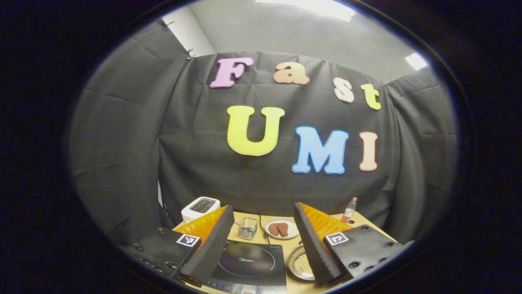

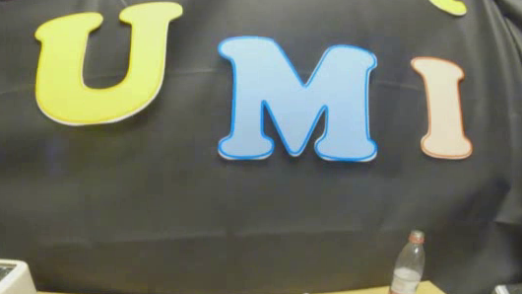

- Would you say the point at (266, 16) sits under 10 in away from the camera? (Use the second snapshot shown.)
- No.
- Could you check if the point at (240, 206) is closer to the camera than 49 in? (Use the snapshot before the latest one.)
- Yes.
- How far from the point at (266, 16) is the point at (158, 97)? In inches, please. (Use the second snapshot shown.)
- Just about 13.3 in.
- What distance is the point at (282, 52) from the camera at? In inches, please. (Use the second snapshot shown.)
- Roughly 27.7 in from the viewpoint.
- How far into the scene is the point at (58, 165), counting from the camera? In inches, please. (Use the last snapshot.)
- The depth is 23.5 in.
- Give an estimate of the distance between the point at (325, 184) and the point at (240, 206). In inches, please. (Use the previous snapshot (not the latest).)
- Best guess: 23.5 in.
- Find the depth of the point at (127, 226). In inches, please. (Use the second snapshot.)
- 25.0 in from the camera.
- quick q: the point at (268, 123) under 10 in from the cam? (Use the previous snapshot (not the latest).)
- No.
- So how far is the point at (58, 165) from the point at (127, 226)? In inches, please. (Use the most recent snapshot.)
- About 8.9 in apart.
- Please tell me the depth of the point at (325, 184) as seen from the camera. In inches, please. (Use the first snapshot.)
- About 30.4 in from the camera.
